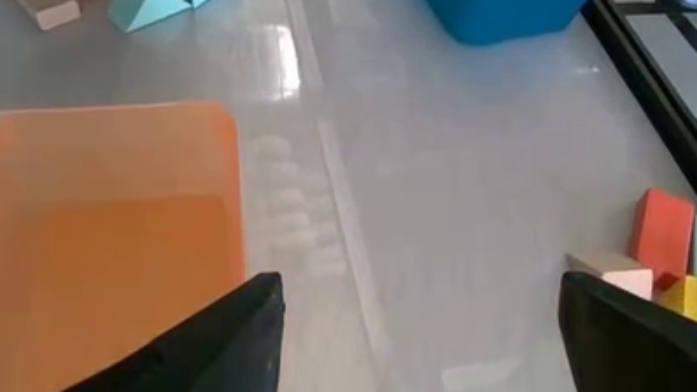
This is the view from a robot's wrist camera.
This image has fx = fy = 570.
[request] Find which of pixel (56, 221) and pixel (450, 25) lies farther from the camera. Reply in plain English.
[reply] Pixel (450, 25) lies farther out.
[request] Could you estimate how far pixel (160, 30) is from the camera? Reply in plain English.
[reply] The depth is 428 mm.
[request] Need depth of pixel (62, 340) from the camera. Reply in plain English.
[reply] 282 mm.
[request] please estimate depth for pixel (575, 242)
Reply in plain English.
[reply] Roughly 346 mm from the viewpoint.
